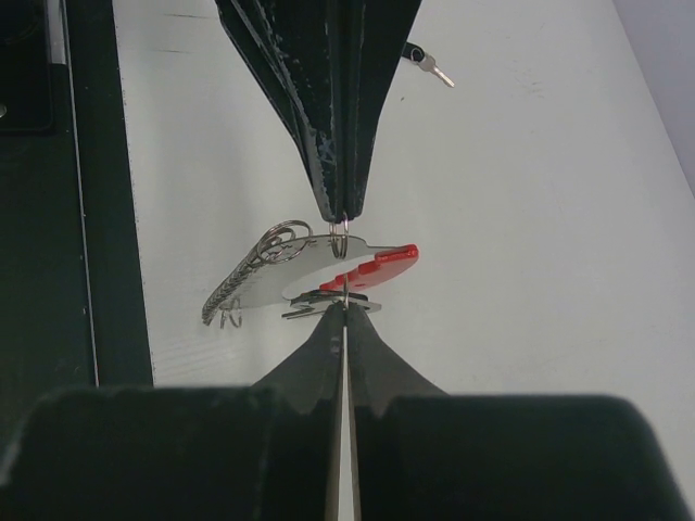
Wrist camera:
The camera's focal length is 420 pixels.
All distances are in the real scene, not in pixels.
Prompt: Any idea how far the point at (605, 307) is from the point at (338, 74)?
Response: ~474 millimetres

Prompt: Any idea how far the point at (122, 495) is from the point at (62, 122)?
Response: ~384 millimetres

Prompt: Any idea how far the point at (204, 144) is from the point at (224, 312)?
Response: ~147 millimetres

